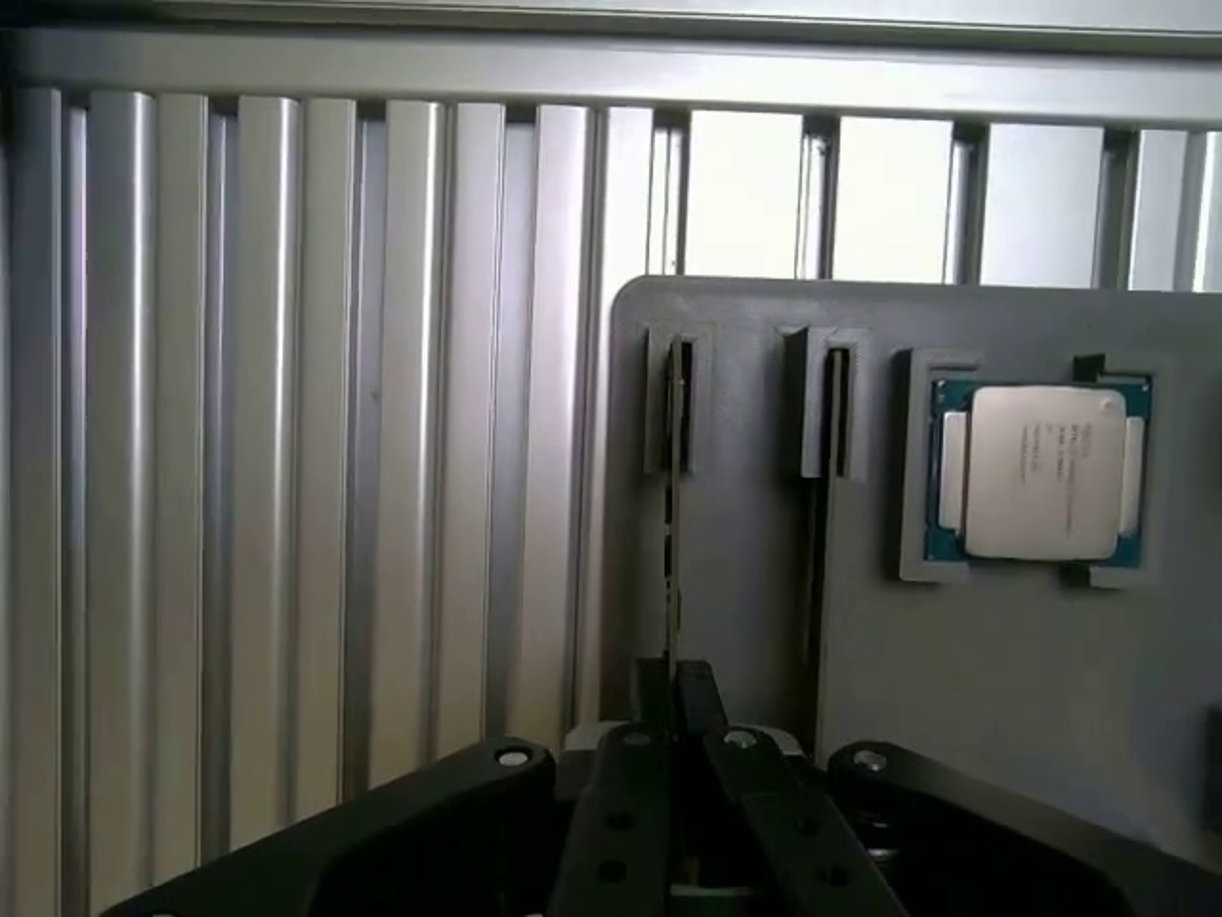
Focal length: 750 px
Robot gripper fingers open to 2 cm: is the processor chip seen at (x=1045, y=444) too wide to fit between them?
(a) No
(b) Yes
(b)
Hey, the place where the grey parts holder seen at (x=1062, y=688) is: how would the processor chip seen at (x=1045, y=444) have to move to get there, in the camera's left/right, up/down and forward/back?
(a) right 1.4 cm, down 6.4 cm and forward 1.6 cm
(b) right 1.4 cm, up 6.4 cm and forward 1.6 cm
(a)
